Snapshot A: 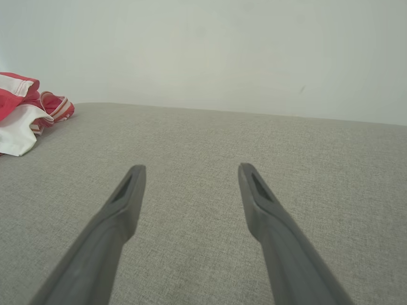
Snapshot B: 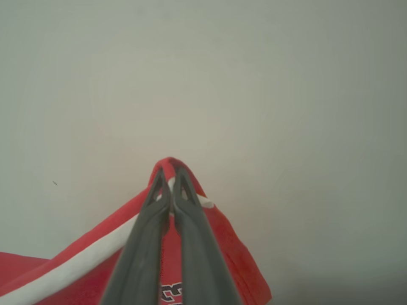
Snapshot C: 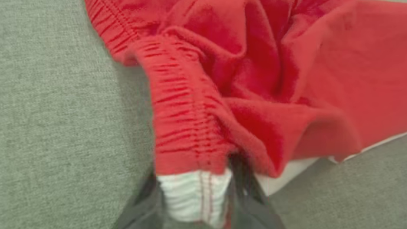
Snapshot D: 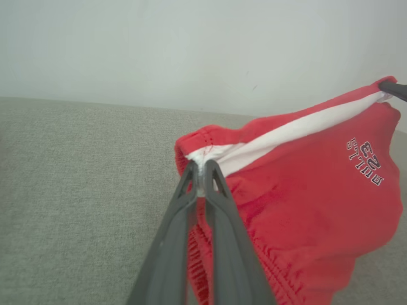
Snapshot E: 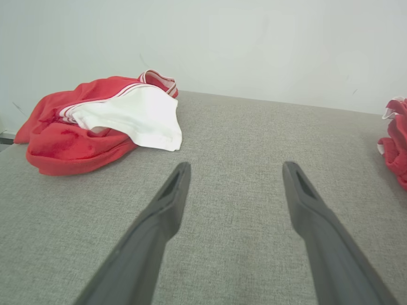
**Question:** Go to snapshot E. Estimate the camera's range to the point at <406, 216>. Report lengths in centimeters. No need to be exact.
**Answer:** 20 cm

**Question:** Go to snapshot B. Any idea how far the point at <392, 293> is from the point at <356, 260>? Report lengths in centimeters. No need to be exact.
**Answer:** 8 cm

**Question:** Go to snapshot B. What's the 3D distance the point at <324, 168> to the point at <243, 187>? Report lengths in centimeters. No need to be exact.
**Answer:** 9 cm

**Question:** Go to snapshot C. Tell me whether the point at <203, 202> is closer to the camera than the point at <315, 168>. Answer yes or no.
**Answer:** yes

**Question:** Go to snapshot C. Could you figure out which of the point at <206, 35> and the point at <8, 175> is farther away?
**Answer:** the point at <206, 35>

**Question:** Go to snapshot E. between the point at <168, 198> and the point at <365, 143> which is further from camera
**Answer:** the point at <365, 143>

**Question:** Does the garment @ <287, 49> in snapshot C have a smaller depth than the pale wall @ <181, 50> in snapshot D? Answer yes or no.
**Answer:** yes

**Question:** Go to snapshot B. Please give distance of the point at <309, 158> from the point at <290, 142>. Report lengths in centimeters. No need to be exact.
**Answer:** 3 cm

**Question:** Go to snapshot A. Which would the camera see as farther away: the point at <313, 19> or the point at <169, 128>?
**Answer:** the point at <313, 19>

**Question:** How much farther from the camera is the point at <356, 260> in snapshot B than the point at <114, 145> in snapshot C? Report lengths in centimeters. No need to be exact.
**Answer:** 14 cm

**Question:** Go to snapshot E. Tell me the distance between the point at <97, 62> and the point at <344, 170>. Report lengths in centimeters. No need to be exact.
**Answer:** 69 cm

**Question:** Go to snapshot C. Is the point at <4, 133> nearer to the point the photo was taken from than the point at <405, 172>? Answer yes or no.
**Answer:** yes

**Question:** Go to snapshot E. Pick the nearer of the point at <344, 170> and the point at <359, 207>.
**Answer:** the point at <359, 207>

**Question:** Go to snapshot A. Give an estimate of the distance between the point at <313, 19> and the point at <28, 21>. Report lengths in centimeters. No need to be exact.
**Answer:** 87 cm

